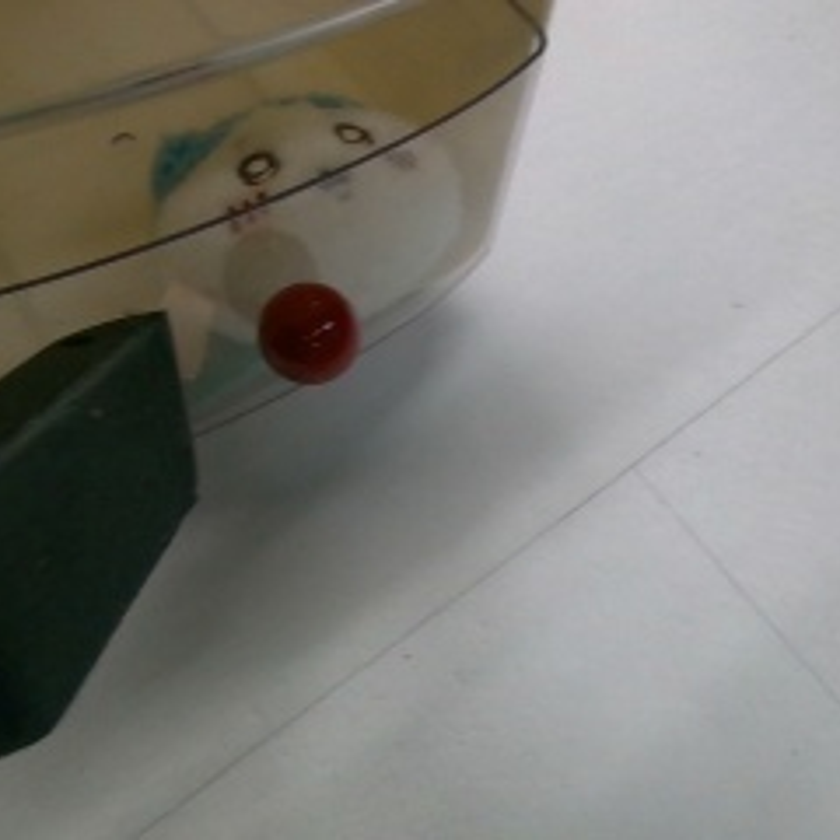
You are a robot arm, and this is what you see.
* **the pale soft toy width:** 6.1 cm
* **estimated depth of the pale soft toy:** 14.3 cm
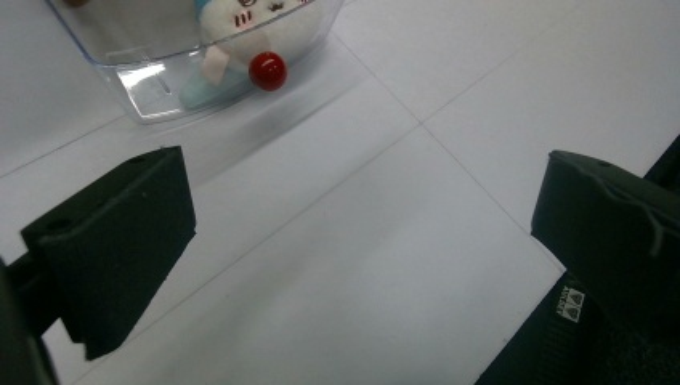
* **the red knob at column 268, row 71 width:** 1.6 cm
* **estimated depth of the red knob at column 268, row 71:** 15.2 cm
